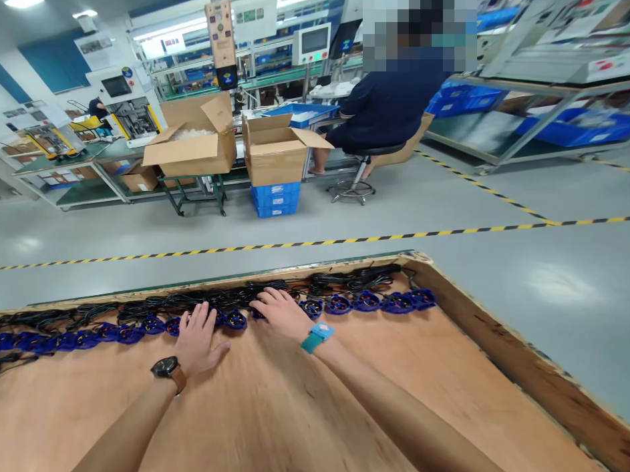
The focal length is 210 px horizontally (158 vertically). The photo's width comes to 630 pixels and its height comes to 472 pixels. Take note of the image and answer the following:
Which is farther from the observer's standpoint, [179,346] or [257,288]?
[257,288]

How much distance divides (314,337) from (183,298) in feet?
1.030

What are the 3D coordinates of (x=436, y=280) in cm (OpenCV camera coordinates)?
(24.6, 13.3, 65.2)

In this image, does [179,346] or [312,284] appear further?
[312,284]

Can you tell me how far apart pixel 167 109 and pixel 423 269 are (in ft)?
6.582

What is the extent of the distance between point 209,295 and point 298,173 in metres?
1.402

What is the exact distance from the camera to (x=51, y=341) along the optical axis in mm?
308

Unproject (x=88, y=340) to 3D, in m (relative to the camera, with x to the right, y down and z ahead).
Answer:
(-0.504, 0.343, 0.332)

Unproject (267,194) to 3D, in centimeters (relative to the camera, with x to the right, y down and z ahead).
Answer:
(-34.9, -44.3, 173.0)

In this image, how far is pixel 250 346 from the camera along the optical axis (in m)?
0.465

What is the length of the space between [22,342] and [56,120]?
2.461 m

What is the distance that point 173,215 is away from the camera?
1.853 metres

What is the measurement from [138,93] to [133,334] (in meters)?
2.293

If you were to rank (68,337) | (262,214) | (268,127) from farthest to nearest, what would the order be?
(262,214) > (268,127) > (68,337)

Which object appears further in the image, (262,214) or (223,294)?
(262,214)

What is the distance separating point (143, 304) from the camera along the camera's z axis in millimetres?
456

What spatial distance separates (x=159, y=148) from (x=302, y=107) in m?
1.501

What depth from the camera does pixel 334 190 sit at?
241.2 centimetres

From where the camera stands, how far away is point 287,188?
1770 mm

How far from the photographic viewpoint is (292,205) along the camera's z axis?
199.2cm

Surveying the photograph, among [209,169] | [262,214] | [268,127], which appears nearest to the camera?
[209,169]

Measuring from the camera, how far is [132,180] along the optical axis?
175.2 centimetres

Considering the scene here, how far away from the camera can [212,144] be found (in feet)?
3.900
